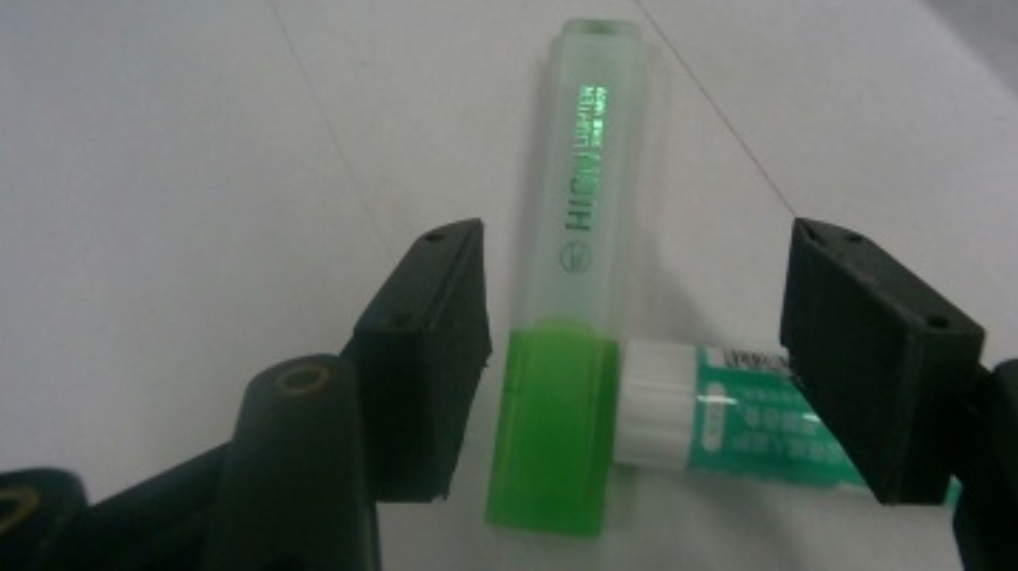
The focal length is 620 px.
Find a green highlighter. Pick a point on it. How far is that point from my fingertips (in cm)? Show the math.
Where the fingertips would meet: at (629, 266), depth ≈ 11.2 cm
Green highlighter: at (550, 462), depth ≈ 12.2 cm
Ahead = object depth - fingertip depth = 12.2 - 11.2 = 1.0 cm
Right of the fingertips ≈ -1.5 cm
Down from the fingertips ≈ 3.9 cm
Total distance = sqrt(ahead^2 + right^2 + down^2) = sqrt(1.0^2 + (-1.5)^2 + 3.9^2) = 4.3 cm
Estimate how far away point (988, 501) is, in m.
0.064
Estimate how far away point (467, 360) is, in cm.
8.6
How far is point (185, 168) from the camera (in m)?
0.164
